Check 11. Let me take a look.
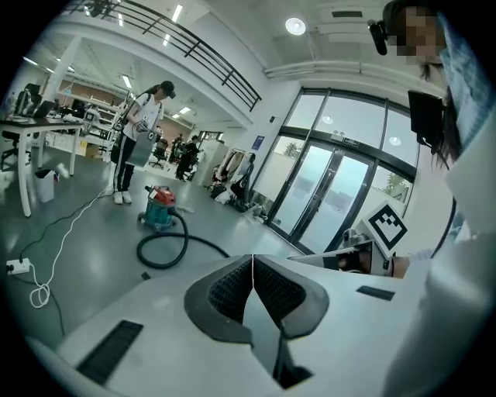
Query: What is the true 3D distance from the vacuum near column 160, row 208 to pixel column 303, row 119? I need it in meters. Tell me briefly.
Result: About 3.87 m.
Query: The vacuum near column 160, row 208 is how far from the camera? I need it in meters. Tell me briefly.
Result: Looks like 1.04 m.
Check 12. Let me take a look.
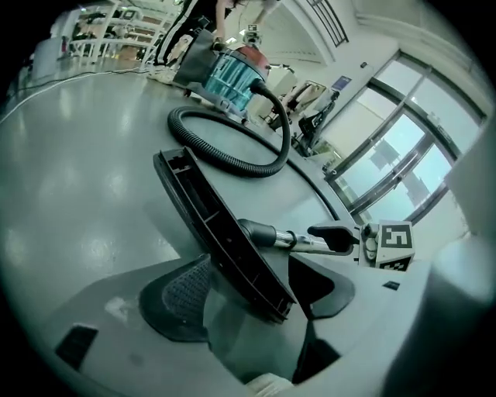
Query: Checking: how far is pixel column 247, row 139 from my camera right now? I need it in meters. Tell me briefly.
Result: About 0.58 m from the camera.
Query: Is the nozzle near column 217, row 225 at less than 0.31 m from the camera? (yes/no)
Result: Yes.
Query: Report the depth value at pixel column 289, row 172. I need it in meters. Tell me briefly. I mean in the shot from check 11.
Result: The depth is 2.90 m.
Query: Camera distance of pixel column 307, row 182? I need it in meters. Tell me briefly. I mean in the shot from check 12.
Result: Pixel column 307, row 182 sits about 0.79 m away.
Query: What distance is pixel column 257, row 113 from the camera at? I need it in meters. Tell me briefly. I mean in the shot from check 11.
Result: Depth: 3.50 m.
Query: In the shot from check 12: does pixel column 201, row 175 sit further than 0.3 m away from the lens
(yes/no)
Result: No.
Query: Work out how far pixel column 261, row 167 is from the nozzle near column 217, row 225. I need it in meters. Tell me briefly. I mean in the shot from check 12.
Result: 0.24 m
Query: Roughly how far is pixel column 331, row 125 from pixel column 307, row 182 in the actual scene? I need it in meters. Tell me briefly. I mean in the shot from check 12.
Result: roughly 2.65 m
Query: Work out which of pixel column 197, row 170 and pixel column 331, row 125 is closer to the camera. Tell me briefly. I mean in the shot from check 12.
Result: Pixel column 197, row 170, it seems.
